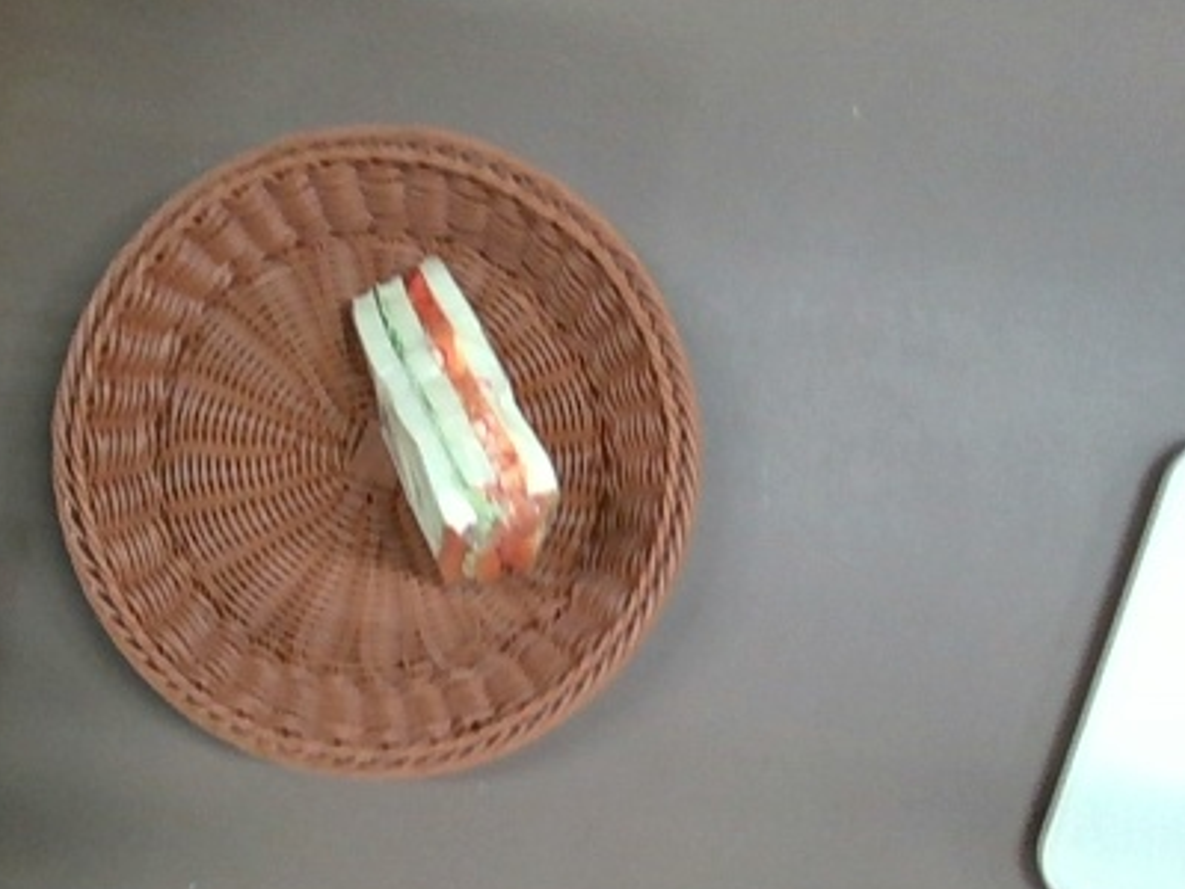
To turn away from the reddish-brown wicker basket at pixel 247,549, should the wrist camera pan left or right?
Right
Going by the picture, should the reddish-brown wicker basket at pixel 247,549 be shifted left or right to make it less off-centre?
Right
